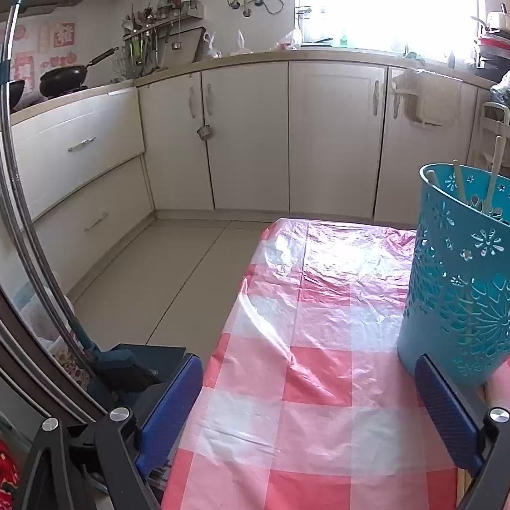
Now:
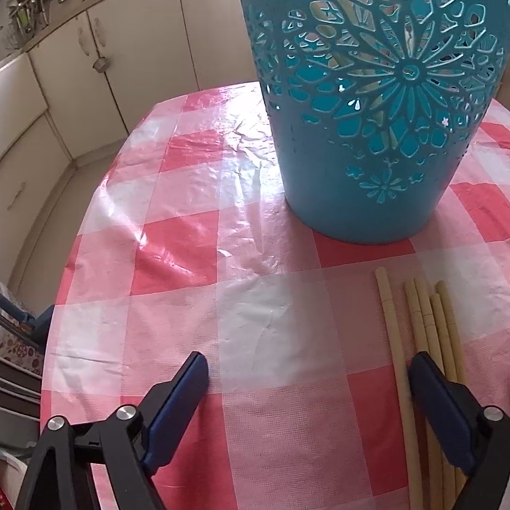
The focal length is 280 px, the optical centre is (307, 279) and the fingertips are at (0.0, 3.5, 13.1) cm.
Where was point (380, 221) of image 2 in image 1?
[459, 383]
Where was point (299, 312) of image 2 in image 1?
[403, 433]
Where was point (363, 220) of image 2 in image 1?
[450, 382]
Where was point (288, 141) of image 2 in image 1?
[423, 332]
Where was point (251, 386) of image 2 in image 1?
[370, 473]
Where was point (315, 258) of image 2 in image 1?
[415, 400]
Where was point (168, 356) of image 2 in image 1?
[314, 449]
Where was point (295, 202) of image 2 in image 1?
[406, 359]
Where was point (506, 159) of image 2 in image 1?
out of view
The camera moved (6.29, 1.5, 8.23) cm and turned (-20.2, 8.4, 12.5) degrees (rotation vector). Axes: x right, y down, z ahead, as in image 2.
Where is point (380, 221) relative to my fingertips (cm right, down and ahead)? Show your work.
Match in image 1: (459, 383)
Lens distortion: too large to triangulate
Estimated depth ≈ 13.5 cm
Right of the camera ≈ 3.7 cm
Down from the camera ≈ -2.9 cm
From the fingertips = (right, down, depth) − fingertips = (3.7, -2.9, 13.5) − (0.0, 3.5, 13.1) = (3.7, -6.4, 0.4) cm
Would the fingertips close on that exact spot? no
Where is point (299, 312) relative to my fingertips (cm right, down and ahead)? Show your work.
Match in image 1: (403, 433)
Lens distortion: too large to triangulate
Estimated depth ≈ 13.2 cm
Right of the camera = (x − centre x) × depth / focal length = (299 − 307) × 13.2 / 280 = -0.4 cm
Down from the camera = (y − centre y) × depth / focal length = (312 − 279) × 13.2 / 280 = 1.6 cm
From the fingertips = (right, down, depth) − fingertips = (-0.4, 1.6, 13.2) − (0.0, 3.5, 13.1) = (-0.4, -1.9, 0.1) cm
Would the fingertips close on that exact spot? maybe
